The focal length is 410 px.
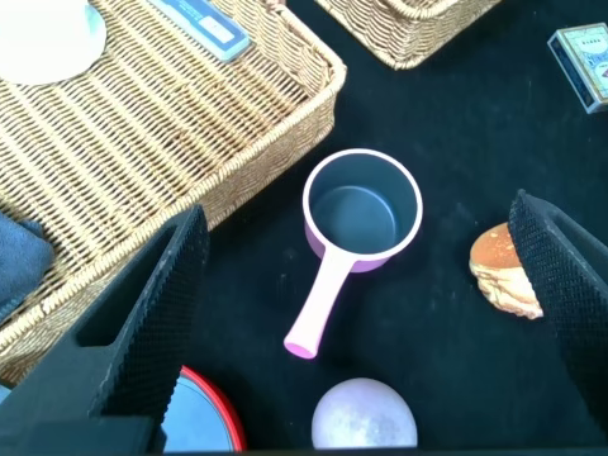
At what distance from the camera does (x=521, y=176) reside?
36.5 centimetres

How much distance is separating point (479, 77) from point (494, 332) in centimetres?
25.2

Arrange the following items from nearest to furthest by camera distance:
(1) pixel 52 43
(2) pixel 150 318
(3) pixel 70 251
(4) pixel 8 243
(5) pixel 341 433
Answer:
(2) pixel 150 318, (5) pixel 341 433, (4) pixel 8 243, (3) pixel 70 251, (1) pixel 52 43

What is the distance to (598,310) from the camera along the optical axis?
7.9cm

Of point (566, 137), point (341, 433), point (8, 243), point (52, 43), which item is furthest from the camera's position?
point (566, 137)

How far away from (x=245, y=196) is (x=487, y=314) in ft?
0.706

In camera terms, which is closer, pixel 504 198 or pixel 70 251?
pixel 70 251

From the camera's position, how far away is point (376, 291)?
320 mm

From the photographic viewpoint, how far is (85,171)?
13.27 inches

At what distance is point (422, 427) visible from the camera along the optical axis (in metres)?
0.286

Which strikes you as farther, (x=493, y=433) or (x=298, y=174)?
(x=298, y=174)

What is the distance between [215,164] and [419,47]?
0.227 m

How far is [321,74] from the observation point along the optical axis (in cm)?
33.4

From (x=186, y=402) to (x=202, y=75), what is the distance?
27.4 cm

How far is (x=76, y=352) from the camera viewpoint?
2.99 inches

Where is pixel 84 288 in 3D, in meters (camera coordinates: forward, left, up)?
(0.253, 0.132, -0.036)

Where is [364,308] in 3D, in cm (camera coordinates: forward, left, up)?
(31.5, -4.7, -6.2)

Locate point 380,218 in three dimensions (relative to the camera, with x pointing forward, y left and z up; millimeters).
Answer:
(339, -64, 8)

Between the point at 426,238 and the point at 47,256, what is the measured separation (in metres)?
0.288

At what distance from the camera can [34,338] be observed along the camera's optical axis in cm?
25.8

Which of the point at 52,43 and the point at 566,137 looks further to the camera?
the point at 566,137

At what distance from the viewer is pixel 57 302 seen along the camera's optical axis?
0.247 metres

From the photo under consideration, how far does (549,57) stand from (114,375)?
0.500 m
